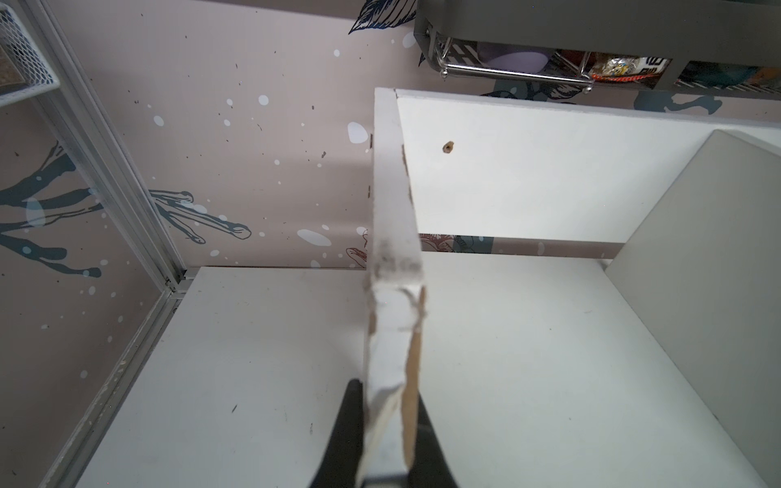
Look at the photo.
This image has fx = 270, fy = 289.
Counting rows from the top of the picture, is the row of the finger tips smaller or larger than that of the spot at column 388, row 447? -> smaller
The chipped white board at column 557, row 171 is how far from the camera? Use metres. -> 0.158
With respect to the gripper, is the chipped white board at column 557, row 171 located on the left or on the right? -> right
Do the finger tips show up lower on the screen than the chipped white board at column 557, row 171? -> yes
